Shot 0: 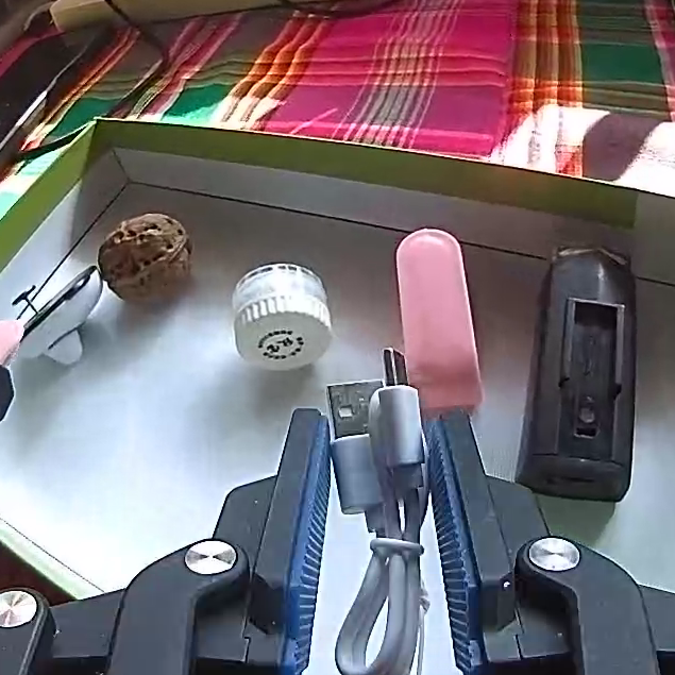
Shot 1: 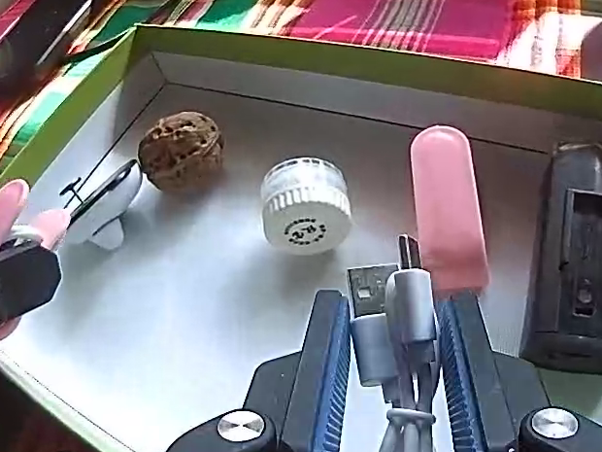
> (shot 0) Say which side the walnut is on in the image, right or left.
left
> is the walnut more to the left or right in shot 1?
left
